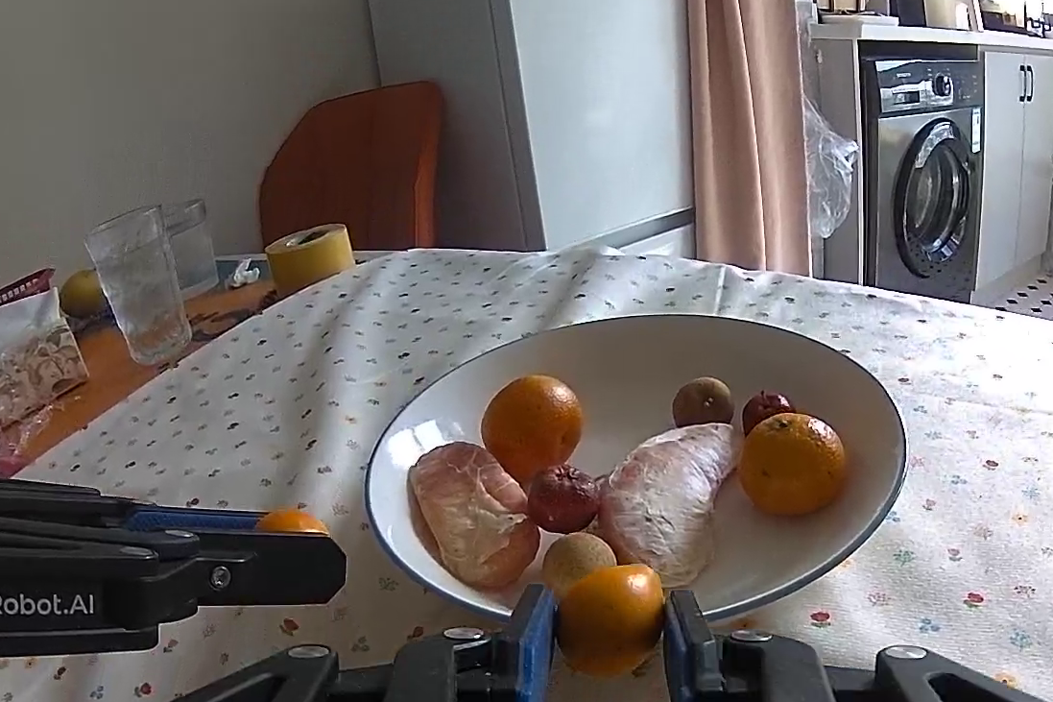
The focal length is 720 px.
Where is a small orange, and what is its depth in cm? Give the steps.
Location: (792, 453)
Opposite edges: (740, 464), (846, 464)
Size in the image = 846 - 740 = 106 px
Physical size: about 4.0 cm
Depth = focal length * physical size / size in the image = 720 * 4.0 / 106 = 27.2 cm
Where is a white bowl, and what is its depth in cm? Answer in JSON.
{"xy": [627, 367], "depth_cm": 34.9}
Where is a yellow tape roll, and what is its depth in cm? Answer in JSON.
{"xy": [301, 258], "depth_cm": 57.8}
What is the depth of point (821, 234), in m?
1.483
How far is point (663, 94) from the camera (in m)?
1.129
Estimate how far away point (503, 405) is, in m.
0.296
